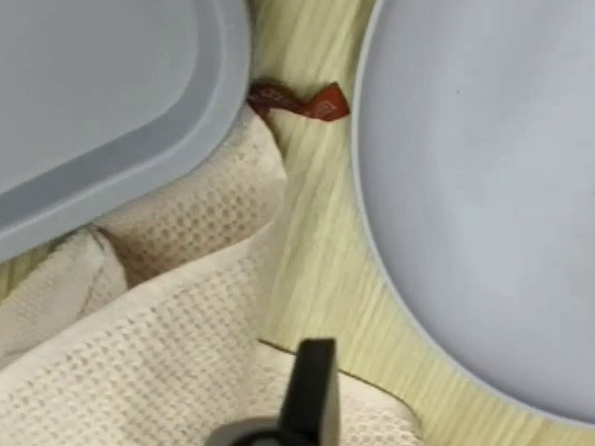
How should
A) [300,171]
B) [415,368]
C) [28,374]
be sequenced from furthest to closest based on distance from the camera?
[415,368] → [300,171] → [28,374]

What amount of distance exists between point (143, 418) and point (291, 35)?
0.475ft

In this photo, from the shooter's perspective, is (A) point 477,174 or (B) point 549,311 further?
(B) point 549,311

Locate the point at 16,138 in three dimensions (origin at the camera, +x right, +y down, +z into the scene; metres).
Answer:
(-0.100, -0.030, 0.306)

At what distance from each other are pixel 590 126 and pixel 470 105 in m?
0.05

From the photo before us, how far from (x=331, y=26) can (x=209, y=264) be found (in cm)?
9.3

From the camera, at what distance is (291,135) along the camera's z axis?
0.983 feet

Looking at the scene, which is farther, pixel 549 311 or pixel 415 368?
pixel 415 368

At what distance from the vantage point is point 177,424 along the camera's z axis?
29.5 centimetres

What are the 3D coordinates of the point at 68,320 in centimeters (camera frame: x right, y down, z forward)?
(-8.6, 3.8, 31.4)

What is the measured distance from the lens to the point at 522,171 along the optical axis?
11.59 inches

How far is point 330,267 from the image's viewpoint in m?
0.32

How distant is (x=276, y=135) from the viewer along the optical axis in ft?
0.98

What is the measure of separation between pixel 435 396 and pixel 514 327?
0.05 metres

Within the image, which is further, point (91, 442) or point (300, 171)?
point (300, 171)

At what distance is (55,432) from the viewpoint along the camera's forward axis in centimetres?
28.5

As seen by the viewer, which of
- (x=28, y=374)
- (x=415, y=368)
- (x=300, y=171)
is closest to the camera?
(x=28, y=374)

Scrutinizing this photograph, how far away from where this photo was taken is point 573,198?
297 millimetres

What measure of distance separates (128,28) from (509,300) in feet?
0.58

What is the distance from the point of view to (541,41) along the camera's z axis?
27.5 cm

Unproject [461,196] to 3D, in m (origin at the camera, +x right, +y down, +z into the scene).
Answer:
(0.063, -0.010, 0.300)

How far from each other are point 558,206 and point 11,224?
204 mm

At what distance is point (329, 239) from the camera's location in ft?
1.04
